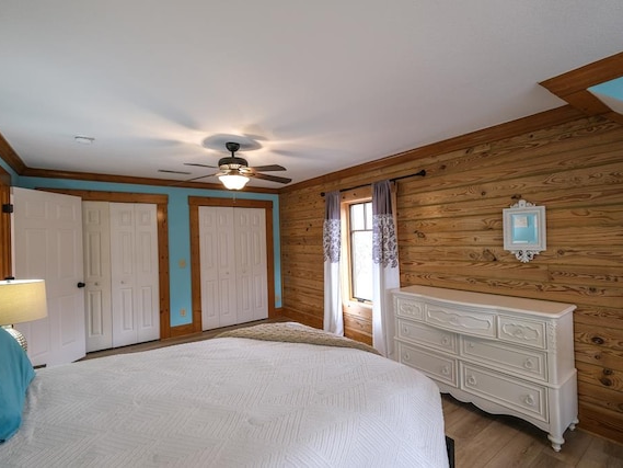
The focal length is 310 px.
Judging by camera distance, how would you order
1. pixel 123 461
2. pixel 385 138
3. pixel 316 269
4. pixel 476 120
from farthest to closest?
1. pixel 316 269
2. pixel 385 138
3. pixel 476 120
4. pixel 123 461

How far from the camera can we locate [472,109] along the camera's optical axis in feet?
7.38

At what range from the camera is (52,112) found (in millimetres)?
2250

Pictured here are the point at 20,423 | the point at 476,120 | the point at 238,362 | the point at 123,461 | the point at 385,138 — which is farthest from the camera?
the point at 385,138

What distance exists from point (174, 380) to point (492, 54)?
2.37m

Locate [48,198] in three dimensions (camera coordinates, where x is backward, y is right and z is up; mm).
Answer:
(-3587, -2930, 392)

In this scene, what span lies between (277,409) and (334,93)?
1805 millimetres

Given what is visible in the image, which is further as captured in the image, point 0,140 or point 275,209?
point 275,209

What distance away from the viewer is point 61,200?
12.3ft

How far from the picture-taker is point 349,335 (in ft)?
14.2

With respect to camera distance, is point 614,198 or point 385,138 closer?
point 614,198

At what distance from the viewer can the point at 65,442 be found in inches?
45.9

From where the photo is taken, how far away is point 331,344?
6.77 feet

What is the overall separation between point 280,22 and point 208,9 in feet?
0.96

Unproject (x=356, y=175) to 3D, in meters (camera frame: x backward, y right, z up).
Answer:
(-4.12, 0.61, 0.78)

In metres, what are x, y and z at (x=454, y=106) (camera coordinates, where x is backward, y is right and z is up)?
(-2.21, 1.05, 0.93)

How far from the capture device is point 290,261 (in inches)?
217

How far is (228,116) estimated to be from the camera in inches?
91.6

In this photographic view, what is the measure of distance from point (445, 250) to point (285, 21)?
2548 mm

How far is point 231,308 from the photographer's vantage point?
5.21 meters

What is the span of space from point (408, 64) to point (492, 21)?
1.39 ft

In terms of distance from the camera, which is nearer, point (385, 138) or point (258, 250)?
point (385, 138)

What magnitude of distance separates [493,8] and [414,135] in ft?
5.30
